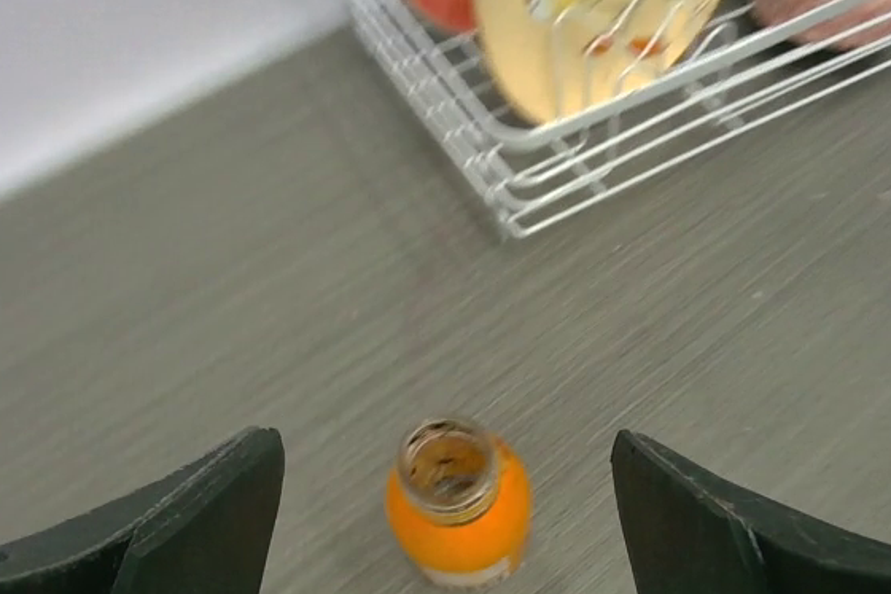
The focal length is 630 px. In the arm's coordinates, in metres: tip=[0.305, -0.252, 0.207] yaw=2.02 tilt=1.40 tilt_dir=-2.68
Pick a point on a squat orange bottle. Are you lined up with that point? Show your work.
Squat orange bottle: pixel (457, 492)
Spot straight below the gripper: (473, 562)
Gap right in the image ≈ -0.003 m
Gap up in the image ≈ 0.018 m
Image right, in the arm's axes = (cos(yaw), sin(yaw)) = (cos(2.02), sin(2.02)) = (-0.434, 0.901)
Image up, in the arm's axes = (-sin(yaw), cos(yaw)) = (-0.901, -0.434)
Move = gap right · image right + gap up · image up = -0.003 · (-0.434, 0.901) + 0.018 · (-0.901, -0.434) = (-0.015, -0.011) m
Goal = tip + move = (0.305, -0.252) + (-0.015, -0.011) = (0.290, -0.263) m
Length of the move = √((-0.015)² + (-0.011)²) = 0.019 m
Lined up (within 0.02 m)? 0.019 < 0.02, so yes
